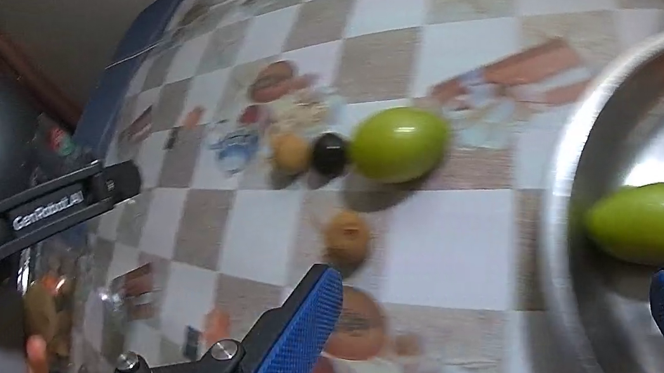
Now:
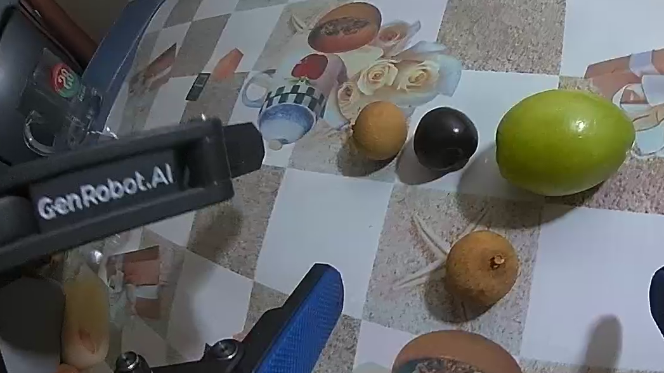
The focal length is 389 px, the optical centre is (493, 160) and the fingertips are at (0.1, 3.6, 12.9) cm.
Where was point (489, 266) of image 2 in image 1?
[344, 231]
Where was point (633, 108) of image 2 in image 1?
[460, 113]
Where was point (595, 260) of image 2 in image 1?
[430, 228]
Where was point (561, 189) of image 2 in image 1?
[397, 177]
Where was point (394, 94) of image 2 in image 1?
[303, 128]
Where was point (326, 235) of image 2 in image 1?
[261, 233]
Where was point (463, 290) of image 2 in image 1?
[334, 253]
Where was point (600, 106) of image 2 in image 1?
[421, 113]
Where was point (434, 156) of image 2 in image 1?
[323, 167]
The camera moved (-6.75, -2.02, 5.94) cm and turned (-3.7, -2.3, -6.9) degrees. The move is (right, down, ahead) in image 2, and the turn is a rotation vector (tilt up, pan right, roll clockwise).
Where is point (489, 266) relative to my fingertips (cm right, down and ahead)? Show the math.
Same point in image 1: (344, 231)
Lens distortion: too large to triangulate
Depth: about 12.7 cm
Right of the camera = (x - centre x) * depth / focal length = (489 - 493) * 12.7 / 389 = -0.1 cm
Down from the camera = (y - centre y) * depth / focal length = (266 - 160) * 12.7 / 389 = 3.5 cm
Offset = (right, down, depth) - fingertips = (-0.1, 3.5, 12.7) - (0.1, 3.6, 12.9) = (-0.2, -0.1, -0.2) cm
Between the fingers? yes
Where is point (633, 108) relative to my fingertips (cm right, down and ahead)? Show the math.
Same point in image 1: (460, 113)
Lens distortion: small
Without the rotation = (460, 113) rotated by (3.7, 2.3, 6.9) degrees = (483, 85)
Shift in x = 483 - 633 = -150 px
Pixels from centre = 483 - 493 = -10 px
Depth = (focal length * move right - pixels from centre * move ahead) / shift = (389 * (-6.75) - (-10) * 5.94) / (-150) = (-2625.75 - (-59.4)) / (-150) = -2566.35 / (-150) = 17.1 cm
Right of the camera: about 6.5 cm
Down from the camera: about -2.4 cm
Offset = (right, down, depth) - fingertips = (6.5, -2.4, 17.1) - (0.1, 3.6, 12.9) = (6.4, -6.0, 4.2) cm
Between the fingers? no
